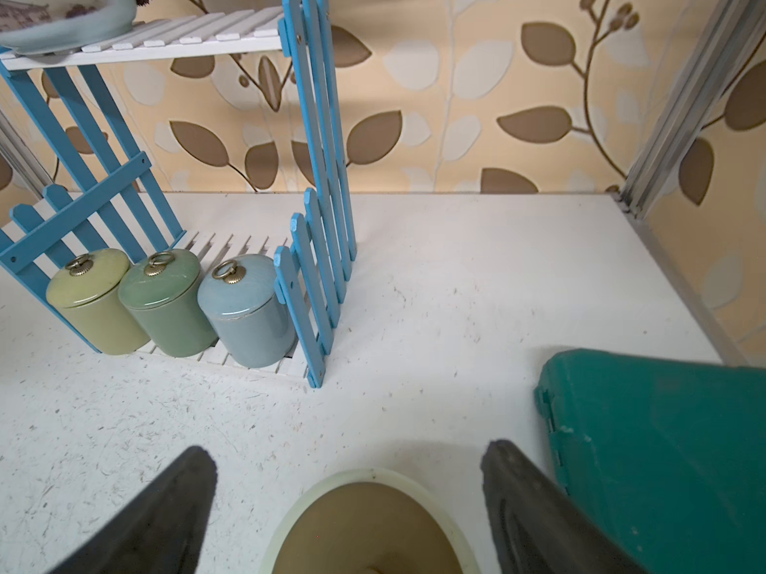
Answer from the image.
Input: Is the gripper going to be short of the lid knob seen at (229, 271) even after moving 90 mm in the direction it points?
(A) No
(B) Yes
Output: (B)
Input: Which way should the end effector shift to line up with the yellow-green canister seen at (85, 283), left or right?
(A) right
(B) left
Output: (B)
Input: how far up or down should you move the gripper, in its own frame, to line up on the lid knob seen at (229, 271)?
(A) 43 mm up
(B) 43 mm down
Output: (B)
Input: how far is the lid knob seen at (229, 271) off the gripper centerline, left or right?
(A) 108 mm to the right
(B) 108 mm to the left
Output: (B)
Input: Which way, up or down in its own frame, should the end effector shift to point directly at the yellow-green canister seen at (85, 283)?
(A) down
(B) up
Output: (A)
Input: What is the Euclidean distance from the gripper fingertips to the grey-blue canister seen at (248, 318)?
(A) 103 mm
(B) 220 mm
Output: (B)
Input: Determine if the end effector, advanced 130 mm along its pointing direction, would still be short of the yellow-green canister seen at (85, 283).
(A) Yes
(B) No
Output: (A)
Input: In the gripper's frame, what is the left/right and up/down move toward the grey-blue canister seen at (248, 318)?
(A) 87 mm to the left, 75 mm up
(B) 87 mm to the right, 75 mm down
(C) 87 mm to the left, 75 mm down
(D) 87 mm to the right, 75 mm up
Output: (C)
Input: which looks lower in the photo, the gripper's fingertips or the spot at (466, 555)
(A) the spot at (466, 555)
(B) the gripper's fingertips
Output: (A)
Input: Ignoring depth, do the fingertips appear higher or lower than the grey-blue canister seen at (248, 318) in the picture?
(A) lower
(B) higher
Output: (A)
